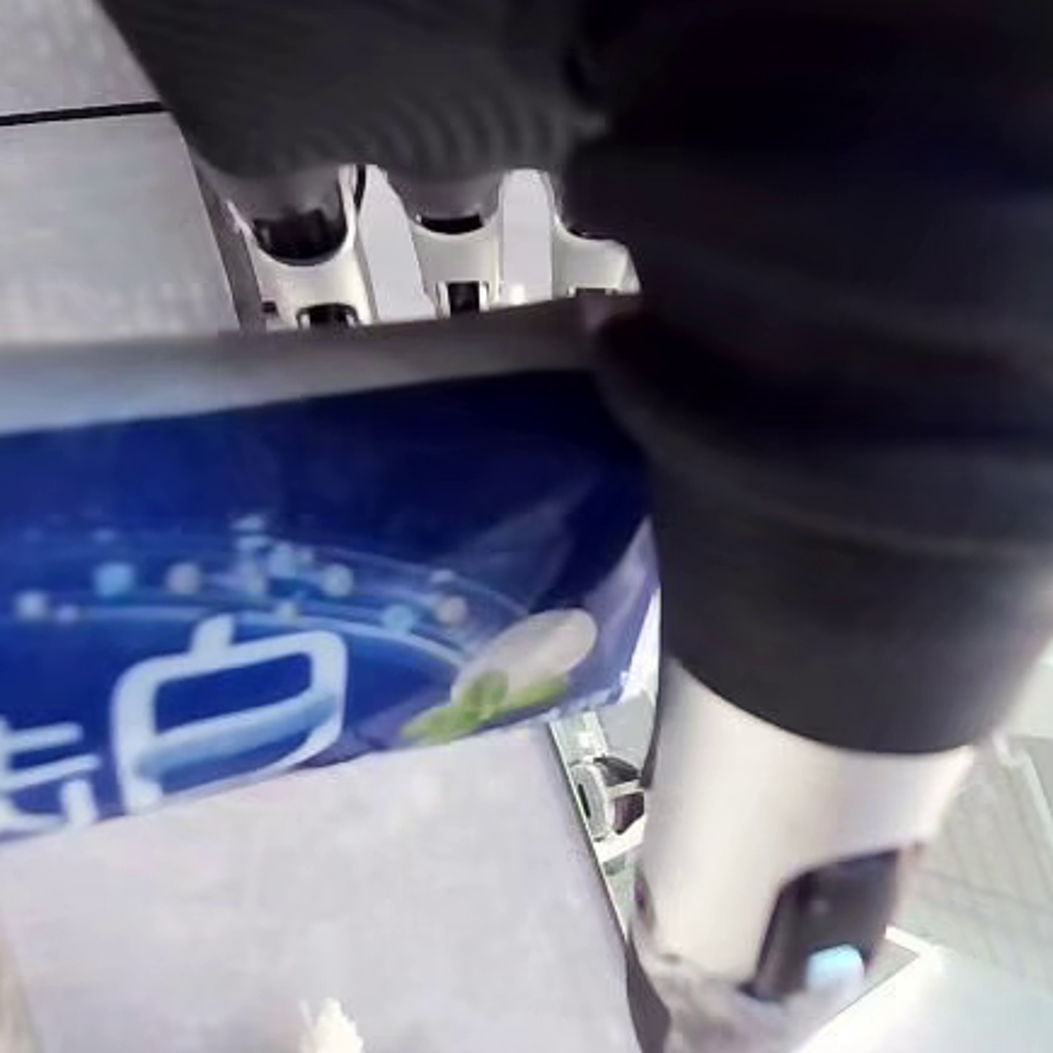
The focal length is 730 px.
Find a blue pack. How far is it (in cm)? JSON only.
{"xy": [73, 584], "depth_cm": 6.9}
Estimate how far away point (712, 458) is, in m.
0.059
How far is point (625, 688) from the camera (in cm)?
9.9
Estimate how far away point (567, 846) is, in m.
0.398
